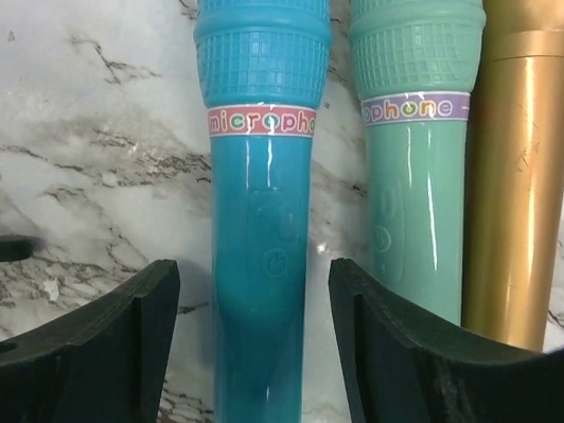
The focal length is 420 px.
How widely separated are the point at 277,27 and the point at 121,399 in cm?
10.7

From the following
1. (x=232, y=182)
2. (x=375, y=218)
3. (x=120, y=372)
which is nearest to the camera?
(x=120, y=372)

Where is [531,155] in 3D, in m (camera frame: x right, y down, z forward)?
(0.087, -0.019, 0.146)

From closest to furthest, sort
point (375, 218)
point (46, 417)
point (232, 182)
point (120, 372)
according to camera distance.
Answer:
point (46, 417) < point (120, 372) < point (232, 182) < point (375, 218)

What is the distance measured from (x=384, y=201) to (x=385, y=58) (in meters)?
0.048

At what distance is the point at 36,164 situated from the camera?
150 millimetres

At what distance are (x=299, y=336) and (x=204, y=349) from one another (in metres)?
0.045

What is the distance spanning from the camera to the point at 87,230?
0.155 meters

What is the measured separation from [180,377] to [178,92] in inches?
4.40

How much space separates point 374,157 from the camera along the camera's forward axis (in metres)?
0.149

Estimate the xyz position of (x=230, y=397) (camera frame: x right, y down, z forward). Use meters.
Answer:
(-0.017, 0.063, 0.140)

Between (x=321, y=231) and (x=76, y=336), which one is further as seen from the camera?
(x=321, y=231)

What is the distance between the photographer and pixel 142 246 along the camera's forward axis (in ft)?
0.520

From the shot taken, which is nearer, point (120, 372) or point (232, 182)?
point (120, 372)

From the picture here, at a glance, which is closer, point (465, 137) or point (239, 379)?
point (239, 379)

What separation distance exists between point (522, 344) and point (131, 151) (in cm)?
16.2

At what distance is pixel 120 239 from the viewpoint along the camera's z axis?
0.157m

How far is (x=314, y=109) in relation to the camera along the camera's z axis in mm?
135

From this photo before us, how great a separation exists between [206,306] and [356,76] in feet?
0.341

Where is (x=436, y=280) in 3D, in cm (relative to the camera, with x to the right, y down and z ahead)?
(5.4, 2.4, 14.7)

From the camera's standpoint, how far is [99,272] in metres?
0.156

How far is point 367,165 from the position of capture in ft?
0.511

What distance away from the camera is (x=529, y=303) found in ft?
0.500
